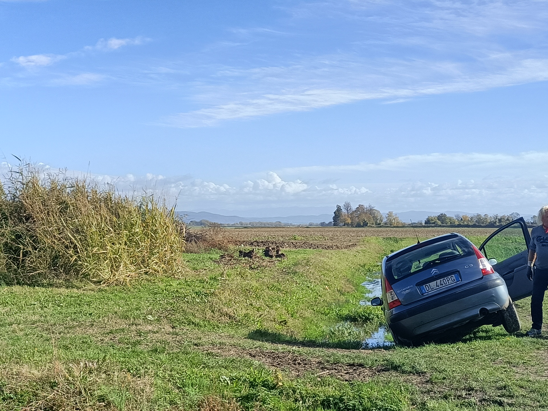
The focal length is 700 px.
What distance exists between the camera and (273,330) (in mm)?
14078

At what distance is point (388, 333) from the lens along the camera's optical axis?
1461cm

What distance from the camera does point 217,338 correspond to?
12.4m

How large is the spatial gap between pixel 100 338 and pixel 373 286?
48.6 feet

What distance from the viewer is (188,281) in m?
19.5

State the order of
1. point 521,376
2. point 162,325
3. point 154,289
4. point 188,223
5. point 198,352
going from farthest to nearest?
1. point 188,223
2. point 154,289
3. point 162,325
4. point 198,352
5. point 521,376

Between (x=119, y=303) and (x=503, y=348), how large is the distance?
8.49 metres

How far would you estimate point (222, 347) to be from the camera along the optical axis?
11.5 m

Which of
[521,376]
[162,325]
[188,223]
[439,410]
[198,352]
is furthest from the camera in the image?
[188,223]

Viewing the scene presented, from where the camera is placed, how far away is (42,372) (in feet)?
24.6

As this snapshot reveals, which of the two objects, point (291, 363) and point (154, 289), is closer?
point (291, 363)

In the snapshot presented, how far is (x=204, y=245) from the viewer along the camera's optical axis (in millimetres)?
32524

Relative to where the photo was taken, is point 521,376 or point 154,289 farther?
point 154,289

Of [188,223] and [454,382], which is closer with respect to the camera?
[454,382]

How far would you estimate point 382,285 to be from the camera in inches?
476

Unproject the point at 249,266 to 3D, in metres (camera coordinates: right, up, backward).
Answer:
(-0.81, -1.93, -22.91)

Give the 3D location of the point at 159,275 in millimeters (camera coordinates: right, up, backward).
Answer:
(-3352, -1993, -20605)

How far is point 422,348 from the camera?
37.5ft

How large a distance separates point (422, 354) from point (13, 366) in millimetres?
5842

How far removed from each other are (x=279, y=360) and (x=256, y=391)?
6.97ft

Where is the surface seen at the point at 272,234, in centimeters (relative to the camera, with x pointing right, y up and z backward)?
(-18, -227, -5791)

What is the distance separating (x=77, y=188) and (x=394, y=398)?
1507 centimetres

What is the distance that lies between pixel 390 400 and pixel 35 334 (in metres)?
6.52
